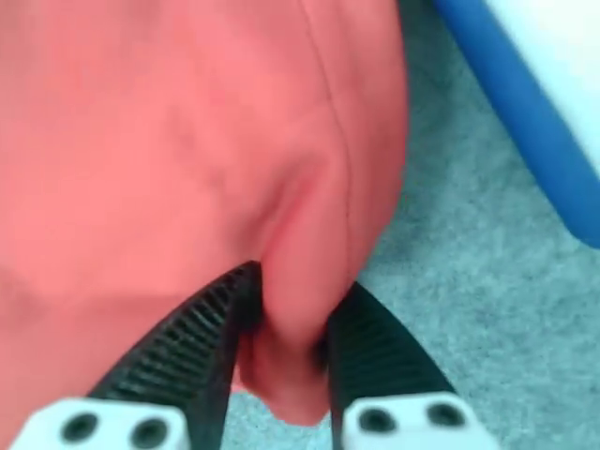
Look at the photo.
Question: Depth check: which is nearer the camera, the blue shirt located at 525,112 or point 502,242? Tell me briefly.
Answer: The blue shirt located at 525,112, I think.

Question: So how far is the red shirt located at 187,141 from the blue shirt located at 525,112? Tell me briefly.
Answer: Approximately 80 mm.

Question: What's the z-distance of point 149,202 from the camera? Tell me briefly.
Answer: Somewhere near 122 mm.

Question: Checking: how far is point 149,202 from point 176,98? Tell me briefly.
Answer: Straight line: 31 mm.

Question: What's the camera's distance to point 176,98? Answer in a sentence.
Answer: I'd estimate 111 mm.

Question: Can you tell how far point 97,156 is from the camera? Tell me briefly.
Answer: About 119 mm from the camera.

